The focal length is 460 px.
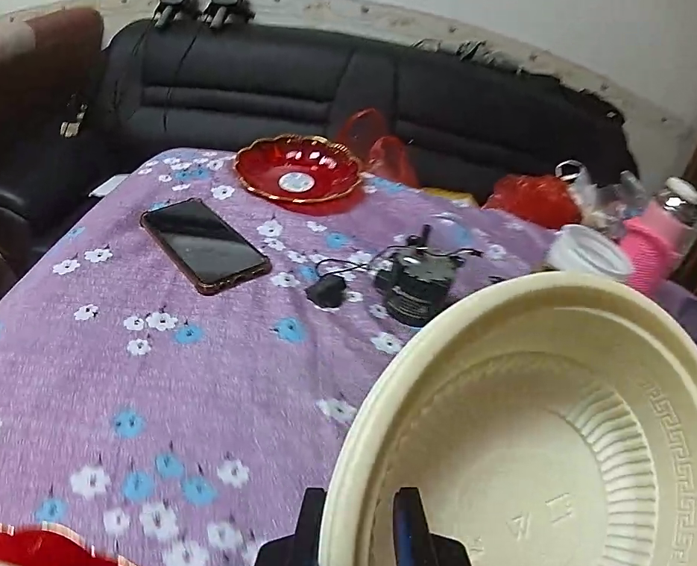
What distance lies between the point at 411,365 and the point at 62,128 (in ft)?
5.111

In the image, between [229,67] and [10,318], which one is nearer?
[10,318]

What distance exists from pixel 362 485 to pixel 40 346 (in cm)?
33.2

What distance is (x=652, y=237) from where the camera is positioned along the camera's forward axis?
1.558 ft

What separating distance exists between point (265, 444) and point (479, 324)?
219 millimetres

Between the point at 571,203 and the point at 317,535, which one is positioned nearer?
the point at 317,535

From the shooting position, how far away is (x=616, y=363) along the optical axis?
0.134 m

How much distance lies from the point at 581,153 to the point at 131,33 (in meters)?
1.533

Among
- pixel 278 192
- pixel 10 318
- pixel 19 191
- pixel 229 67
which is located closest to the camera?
pixel 10 318

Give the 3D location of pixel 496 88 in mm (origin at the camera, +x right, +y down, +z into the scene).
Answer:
(454, -640, 1317)

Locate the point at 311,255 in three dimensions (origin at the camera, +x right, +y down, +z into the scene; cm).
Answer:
(-3.8, -2.9, 47.6)

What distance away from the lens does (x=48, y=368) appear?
293 mm

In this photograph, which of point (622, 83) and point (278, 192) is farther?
point (622, 83)

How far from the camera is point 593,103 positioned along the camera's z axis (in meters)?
1.360

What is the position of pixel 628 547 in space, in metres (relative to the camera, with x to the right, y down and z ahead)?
(0.103, 0.090, 0.122)

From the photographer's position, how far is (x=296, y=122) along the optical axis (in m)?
1.345

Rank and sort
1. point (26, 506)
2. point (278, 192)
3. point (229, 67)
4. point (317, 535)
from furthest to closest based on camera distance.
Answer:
point (229, 67) → point (278, 192) → point (26, 506) → point (317, 535)

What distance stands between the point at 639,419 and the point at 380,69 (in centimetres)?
136.7

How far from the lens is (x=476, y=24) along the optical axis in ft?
4.512

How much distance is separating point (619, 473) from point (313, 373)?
0.816ft

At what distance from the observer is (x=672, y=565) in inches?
4.27

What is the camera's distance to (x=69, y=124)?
122.9cm

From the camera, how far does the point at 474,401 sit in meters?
0.131
